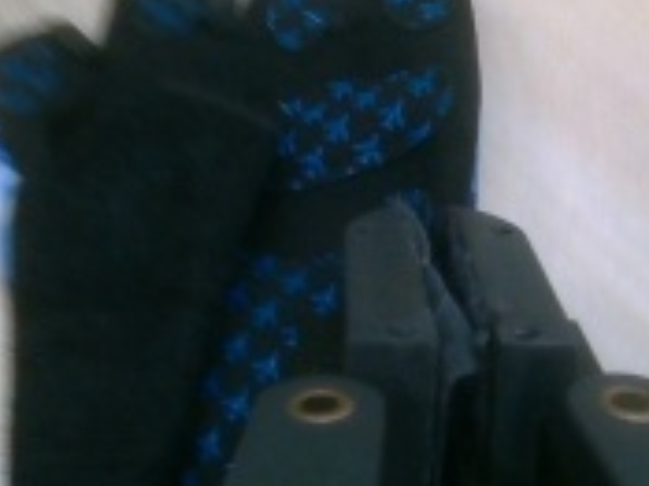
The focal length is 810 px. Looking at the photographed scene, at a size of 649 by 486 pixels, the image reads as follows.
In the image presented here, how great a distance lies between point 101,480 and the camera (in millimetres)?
94

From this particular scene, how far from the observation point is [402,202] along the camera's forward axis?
4.26 inches

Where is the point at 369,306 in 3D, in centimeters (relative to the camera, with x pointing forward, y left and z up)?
(8.0, -0.4, -0.6)

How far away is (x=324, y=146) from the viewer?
118 mm

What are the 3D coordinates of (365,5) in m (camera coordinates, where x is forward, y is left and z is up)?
(0.132, -0.007, 0.039)

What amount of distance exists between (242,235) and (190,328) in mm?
16

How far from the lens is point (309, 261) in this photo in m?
0.107

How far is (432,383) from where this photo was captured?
0.074 m

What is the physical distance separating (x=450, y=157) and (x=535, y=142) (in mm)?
33

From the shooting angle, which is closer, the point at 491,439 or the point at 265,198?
the point at 491,439

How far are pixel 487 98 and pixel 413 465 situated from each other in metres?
0.091

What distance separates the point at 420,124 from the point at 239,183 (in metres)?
0.029

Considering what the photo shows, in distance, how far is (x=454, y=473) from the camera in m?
0.080

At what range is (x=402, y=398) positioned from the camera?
0.074 metres

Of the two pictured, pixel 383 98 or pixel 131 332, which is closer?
pixel 131 332

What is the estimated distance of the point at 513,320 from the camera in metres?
0.076

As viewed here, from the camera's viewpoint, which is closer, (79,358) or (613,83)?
(79,358)
